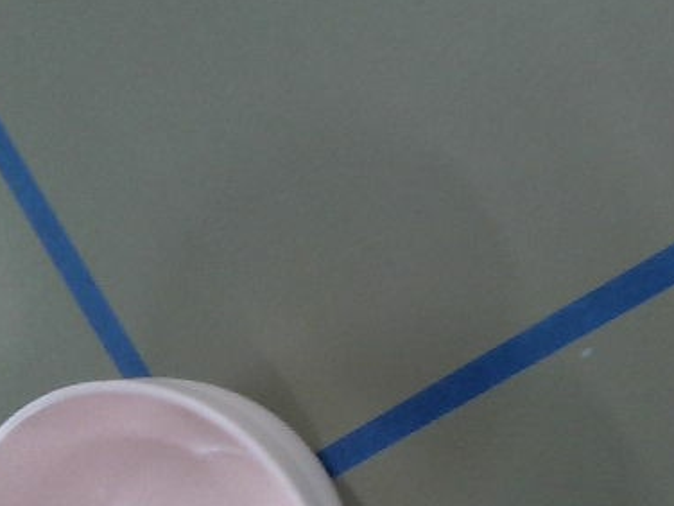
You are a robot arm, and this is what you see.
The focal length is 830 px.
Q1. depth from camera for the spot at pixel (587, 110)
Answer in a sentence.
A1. The spot at pixel (587, 110) lies at roughly 22.4 centimeters from the camera.

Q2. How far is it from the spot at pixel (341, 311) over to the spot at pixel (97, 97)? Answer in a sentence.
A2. From the spot at pixel (341, 311) to the spot at pixel (97, 97) it is 10.7 centimeters.

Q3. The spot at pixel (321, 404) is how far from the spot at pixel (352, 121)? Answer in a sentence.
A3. The Euclidean distance from the spot at pixel (352, 121) to the spot at pixel (321, 404) measures 8.9 centimeters.

